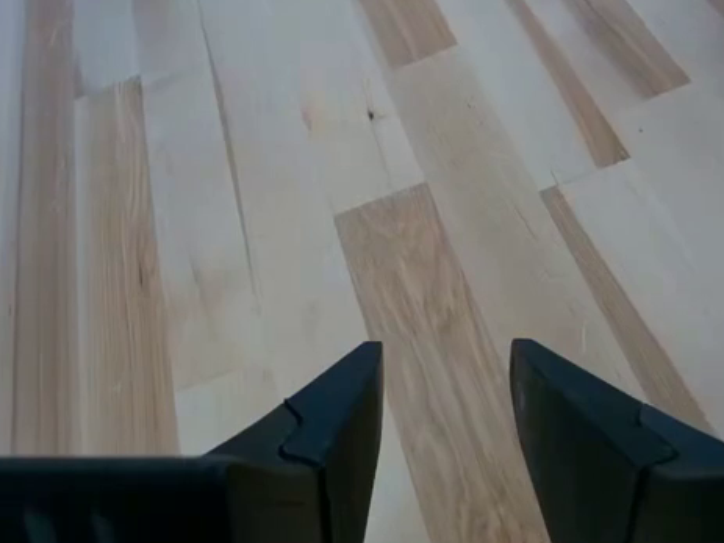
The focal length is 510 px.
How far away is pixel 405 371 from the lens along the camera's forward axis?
0.200 m

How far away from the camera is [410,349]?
0.668ft

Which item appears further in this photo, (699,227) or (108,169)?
(108,169)

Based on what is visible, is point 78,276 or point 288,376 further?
point 78,276

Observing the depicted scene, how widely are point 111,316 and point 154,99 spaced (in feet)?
0.440

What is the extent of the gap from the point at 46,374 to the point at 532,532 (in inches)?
8.67

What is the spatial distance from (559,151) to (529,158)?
1.4 centimetres

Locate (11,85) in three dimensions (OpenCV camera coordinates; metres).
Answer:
(-0.224, -0.119, 0.343)

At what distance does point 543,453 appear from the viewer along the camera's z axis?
0.083 metres

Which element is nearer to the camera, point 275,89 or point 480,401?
point 480,401

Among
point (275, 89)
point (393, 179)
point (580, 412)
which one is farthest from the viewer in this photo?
point (275, 89)

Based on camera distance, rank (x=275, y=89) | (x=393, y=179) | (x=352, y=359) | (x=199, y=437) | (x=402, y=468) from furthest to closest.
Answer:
(x=275, y=89), (x=393, y=179), (x=199, y=437), (x=402, y=468), (x=352, y=359)

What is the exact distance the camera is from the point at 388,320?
21.1 centimetres

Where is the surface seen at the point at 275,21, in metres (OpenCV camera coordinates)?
(-0.051, -0.149, 0.308)

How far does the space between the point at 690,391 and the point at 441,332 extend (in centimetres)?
9.3

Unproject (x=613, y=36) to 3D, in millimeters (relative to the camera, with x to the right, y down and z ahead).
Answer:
(126, -117, 243)

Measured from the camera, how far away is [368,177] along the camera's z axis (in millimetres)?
244

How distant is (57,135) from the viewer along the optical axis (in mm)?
312

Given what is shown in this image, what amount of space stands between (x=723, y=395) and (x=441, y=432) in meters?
0.101

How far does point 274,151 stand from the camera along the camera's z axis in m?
0.265

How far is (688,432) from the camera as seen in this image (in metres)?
0.062

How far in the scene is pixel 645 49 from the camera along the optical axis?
23.5cm

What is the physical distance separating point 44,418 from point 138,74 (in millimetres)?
203
